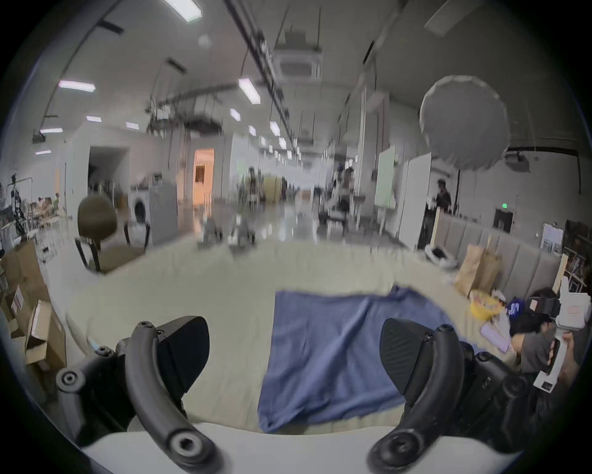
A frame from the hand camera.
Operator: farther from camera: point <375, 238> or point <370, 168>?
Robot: Point <370, 168>.
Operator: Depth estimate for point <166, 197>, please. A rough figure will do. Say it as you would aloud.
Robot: Seven feet.
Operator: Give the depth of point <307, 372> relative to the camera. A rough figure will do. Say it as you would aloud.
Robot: One foot.
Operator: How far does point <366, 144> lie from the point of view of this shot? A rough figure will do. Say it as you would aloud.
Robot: Seventeen feet.
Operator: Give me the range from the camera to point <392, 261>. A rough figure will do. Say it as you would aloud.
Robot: Three feet.
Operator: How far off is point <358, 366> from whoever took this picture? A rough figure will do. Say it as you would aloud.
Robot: One foot.
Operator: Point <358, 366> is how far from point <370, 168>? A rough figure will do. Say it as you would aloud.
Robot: Twenty feet.
